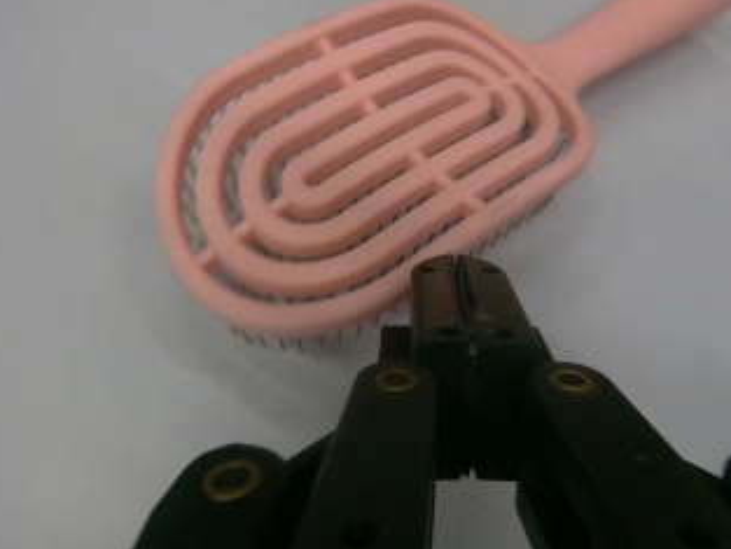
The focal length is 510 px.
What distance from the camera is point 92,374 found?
12.6 cm

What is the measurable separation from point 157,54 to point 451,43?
0.095m

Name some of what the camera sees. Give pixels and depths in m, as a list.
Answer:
- hairbrush [370,178]: 0.117 m

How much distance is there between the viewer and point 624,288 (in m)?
0.148

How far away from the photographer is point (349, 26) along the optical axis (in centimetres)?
13.2

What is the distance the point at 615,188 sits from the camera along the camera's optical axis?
0.533 ft

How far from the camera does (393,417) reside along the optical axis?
0.064 metres

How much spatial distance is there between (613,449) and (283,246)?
7.7cm

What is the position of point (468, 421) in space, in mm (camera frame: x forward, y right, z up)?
(75, 16, -22)

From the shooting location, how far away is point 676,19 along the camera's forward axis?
16.1 cm

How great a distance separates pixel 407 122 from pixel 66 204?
0.095 metres

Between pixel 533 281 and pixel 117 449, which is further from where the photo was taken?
pixel 533 281

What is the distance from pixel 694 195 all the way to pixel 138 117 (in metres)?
0.181

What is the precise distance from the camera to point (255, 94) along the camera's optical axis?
101 mm

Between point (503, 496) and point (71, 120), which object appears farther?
point (71, 120)

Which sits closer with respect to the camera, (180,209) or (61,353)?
(180,209)

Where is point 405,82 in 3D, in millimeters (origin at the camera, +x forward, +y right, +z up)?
(128, 10, 48)

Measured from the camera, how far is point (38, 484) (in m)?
0.116
